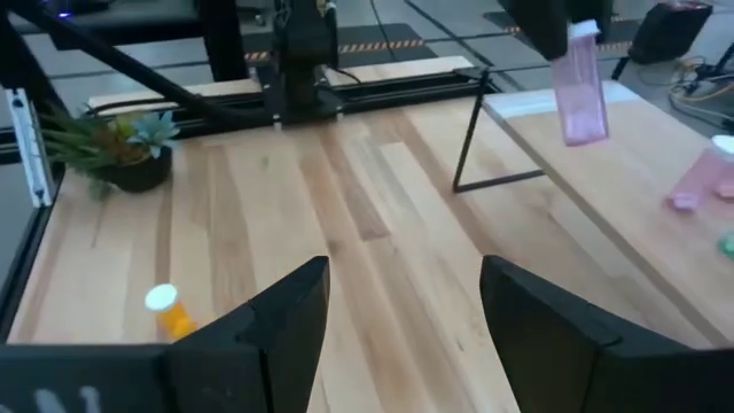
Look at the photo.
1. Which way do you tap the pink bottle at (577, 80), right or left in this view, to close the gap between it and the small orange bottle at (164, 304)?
Left.
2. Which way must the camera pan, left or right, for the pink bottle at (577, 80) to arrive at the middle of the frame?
Right.
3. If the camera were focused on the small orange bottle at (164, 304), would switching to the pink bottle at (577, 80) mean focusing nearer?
Yes.
